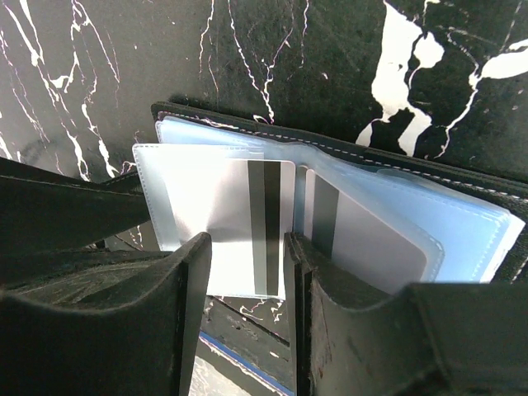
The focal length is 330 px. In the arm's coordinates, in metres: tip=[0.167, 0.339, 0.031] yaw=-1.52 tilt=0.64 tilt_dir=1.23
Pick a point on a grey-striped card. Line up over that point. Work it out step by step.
Grey-striped card: pixel (237, 200)
Where the gripper would land: (251, 232)
Gap right in the image ≈ -0.006 m
Gap up in the image ≈ 0.017 m
Image right, in the arm's axes = (cos(yaw), sin(yaw)) = (cos(-1.52), sin(-1.52)) = (0.051, -0.999)
Image up, in the arm's axes = (-sin(yaw), cos(yaw)) = (0.999, 0.051)
Move = gap right · image right + gap up · image up = -0.006 · (0.051, -0.999) + 0.017 · (0.999, 0.051) = (0.017, 0.007) m
Goal = tip + move = (0.167, 0.339) + (0.017, 0.007) = (0.184, 0.346) m
Distance to move = √(0.017² + 0.007²) = 0.018 m
Lined up already (within 0.02 m)? 0.018 < 0.02, so yes
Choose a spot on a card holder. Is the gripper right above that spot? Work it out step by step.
Card holder: pixel (508, 194)
Where the gripper would land: (251, 232)
Gap right in the image ≈ 0.084 m
Gap up in the image ≈ 0.050 m
Image right, in the arm's axes = (cos(yaw), sin(yaw)) = (cos(-1.52), sin(-1.52)) = (0.051, -0.999)
Image up, in the arm's axes = (-sin(yaw), cos(yaw)) = (0.999, 0.051)
Move = gap right · image right + gap up · image up = 0.084 · (0.051, -0.999) + 0.050 · (0.999, 0.051) = (0.054, -0.081) m
Goal = tip + move = (0.167, 0.339) + (0.054, -0.081) = (0.221, 0.258) m
Distance to move = √(0.054² + (-0.081)²) = 0.097 m
Lined up (within 0.02 m)? 0.097 ≥ 0.02, so no
